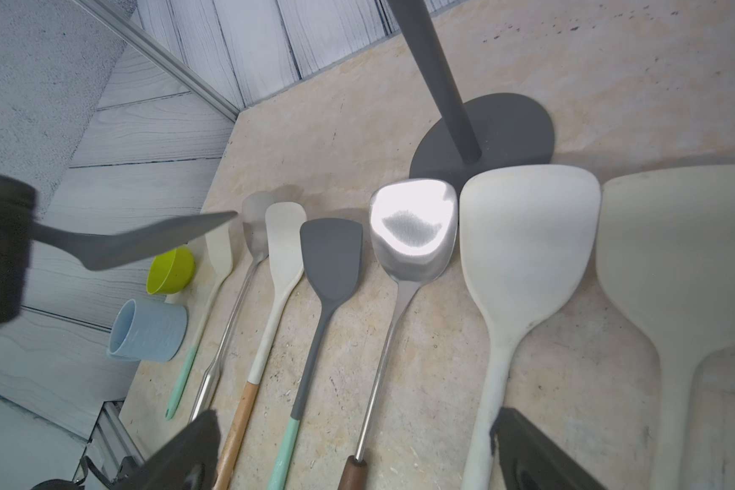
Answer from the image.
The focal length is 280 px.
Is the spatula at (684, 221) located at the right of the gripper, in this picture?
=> Yep.
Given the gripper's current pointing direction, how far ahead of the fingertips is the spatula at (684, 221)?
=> 0.095 metres.
